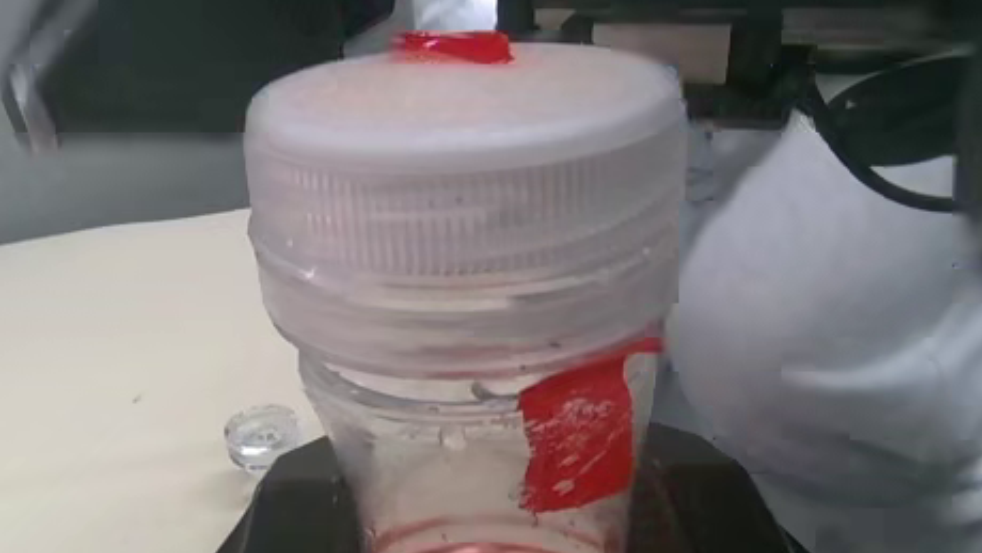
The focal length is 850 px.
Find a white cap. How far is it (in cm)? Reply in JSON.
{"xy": [460, 220], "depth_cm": 5.7}
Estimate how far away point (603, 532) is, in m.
0.072
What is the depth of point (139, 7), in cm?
8.1
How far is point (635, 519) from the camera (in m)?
0.074
